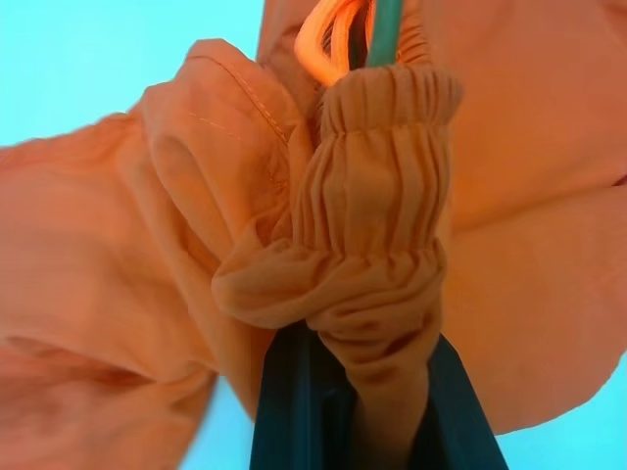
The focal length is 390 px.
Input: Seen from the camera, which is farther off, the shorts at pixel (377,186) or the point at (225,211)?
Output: the point at (225,211)
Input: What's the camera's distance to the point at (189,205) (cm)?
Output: 9 cm
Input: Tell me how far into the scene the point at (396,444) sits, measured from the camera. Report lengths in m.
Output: 0.06 m
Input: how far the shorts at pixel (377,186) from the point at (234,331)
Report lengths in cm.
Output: 5 cm
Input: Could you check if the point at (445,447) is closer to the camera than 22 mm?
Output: no
